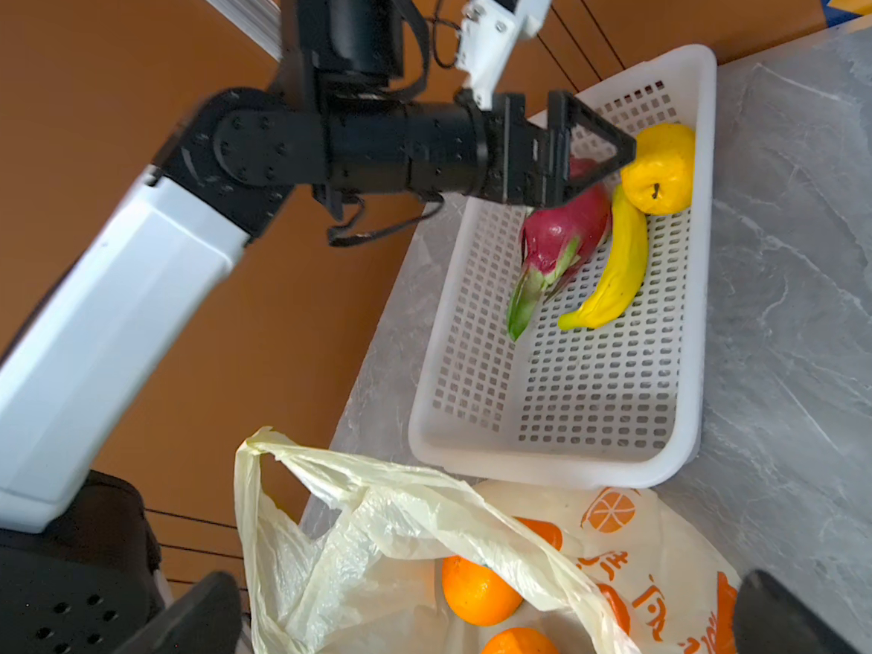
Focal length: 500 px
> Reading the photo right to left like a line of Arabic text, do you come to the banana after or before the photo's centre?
before
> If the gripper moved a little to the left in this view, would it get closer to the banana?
no
